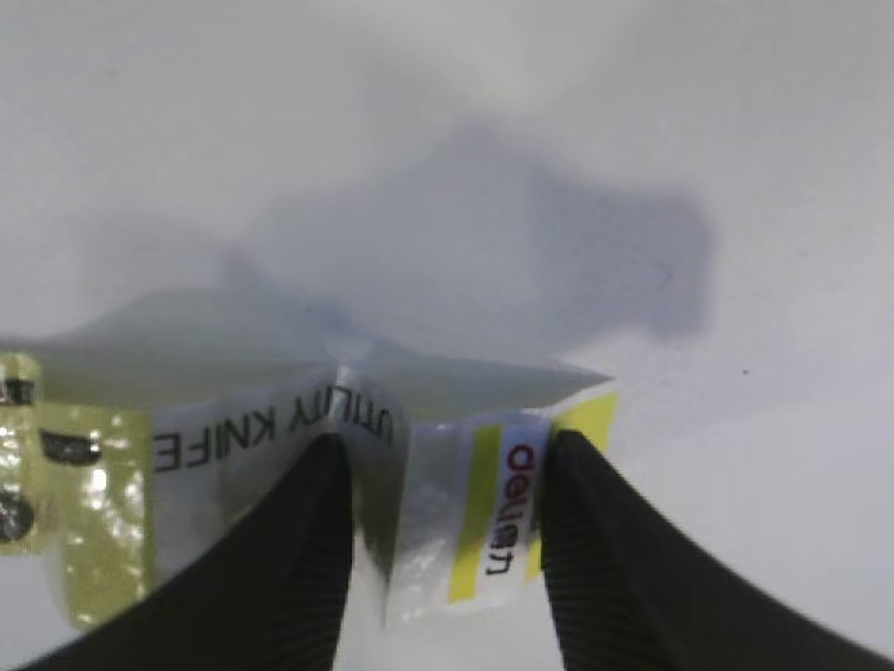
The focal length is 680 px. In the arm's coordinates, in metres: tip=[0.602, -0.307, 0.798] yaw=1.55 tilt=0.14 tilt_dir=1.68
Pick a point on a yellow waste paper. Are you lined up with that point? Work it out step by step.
Yellow waste paper: at (484, 503)
Where the gripper would land: (443, 452)
Offset right in the picture ≈ 0.005 m
Offset up in the picture ≈ -0.002 m
Picture right, in the arm's axes = (cos(yaw), sin(yaw)) = (cos(1.55), sin(1.55)) = (0.021, 1.000)
Picture up, in the arm's axes = (-sin(yaw), cos(yaw)) = (-1.000, 0.021)
Move = offset right · picture right + offset up · picture up = 0.005 · (0.021, 1.000) + (-0.002) · (-1.000, 0.021) = (0.002, 0.005) m
Target = tip + move = (0.602, -0.307) + (0.002, 0.005) = (0.604, -0.302) m
Distance to move = √(0.002² + 0.005²) = 0.005 m
Lined up (within 0.02 m)? 0.005 < 0.02, so yes
